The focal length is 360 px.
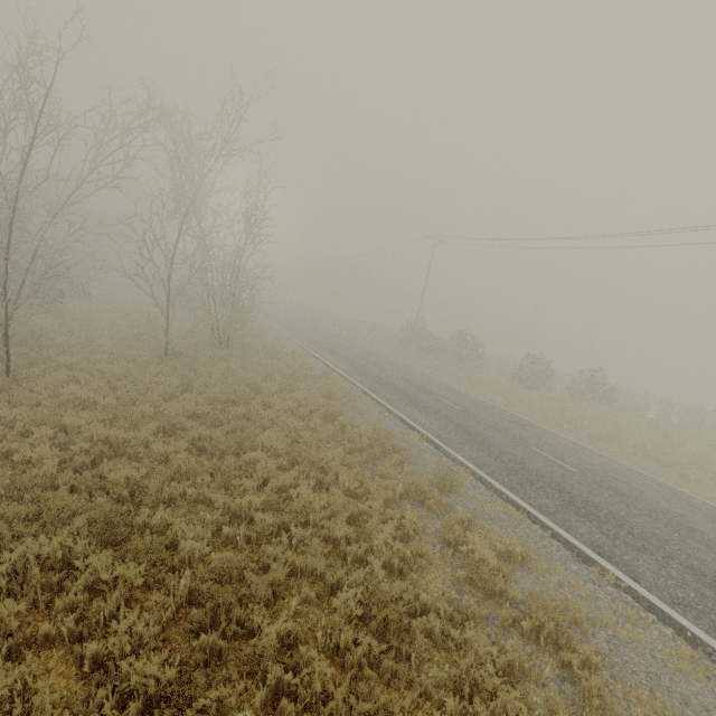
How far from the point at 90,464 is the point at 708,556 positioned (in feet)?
45.5

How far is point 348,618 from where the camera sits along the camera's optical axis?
5254 mm

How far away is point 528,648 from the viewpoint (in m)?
5.28

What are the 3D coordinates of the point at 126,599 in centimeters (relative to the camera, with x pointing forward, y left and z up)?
(505, 326, -340)

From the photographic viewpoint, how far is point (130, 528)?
6.24m

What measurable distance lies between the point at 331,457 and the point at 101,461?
5471 mm

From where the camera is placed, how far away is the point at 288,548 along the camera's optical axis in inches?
263

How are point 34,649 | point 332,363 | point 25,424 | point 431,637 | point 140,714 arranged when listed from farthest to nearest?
point 332,363 → point 25,424 → point 431,637 → point 34,649 → point 140,714

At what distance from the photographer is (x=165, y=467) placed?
817 cm

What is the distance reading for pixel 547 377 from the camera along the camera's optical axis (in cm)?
2583

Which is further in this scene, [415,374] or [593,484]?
[415,374]

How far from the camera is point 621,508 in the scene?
9.63 m

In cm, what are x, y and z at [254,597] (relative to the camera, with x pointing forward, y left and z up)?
(536, 155, -359)

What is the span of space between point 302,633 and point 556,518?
6736mm

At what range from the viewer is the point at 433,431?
1348 centimetres

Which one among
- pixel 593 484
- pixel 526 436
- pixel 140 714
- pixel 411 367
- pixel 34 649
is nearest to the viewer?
pixel 140 714

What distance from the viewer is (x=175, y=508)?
7.07 m

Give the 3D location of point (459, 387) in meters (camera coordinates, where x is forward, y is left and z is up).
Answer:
(22.89, -6.47, -1.90)

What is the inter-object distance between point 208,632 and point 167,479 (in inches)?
149

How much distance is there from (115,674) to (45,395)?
950 cm

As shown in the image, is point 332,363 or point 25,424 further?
point 332,363

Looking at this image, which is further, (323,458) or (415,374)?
(415,374)
